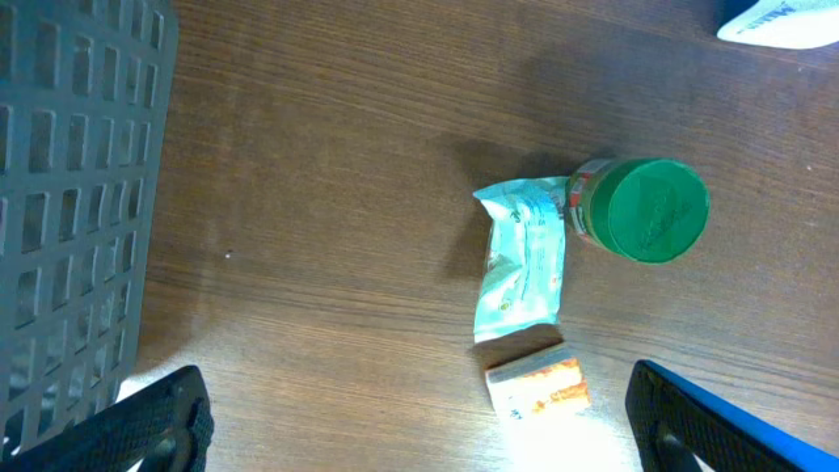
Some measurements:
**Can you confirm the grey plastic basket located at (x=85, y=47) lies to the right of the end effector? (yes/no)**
no

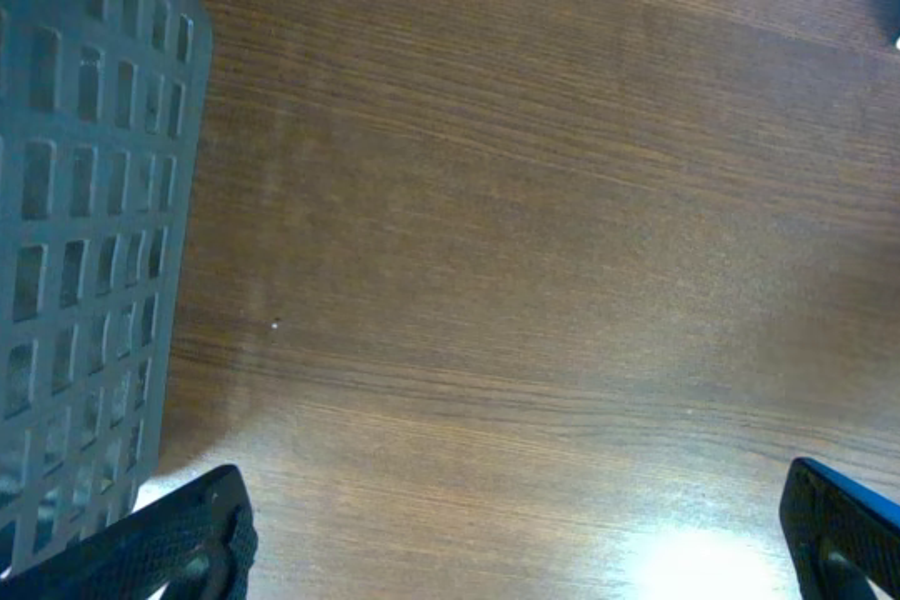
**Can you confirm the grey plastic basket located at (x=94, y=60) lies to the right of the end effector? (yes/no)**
no

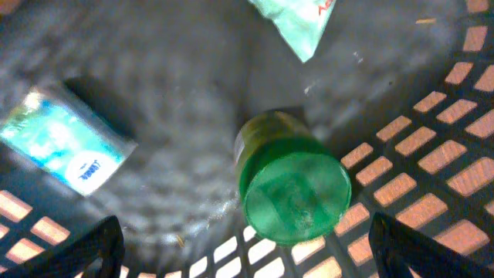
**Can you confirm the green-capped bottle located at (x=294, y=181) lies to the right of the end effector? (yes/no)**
yes

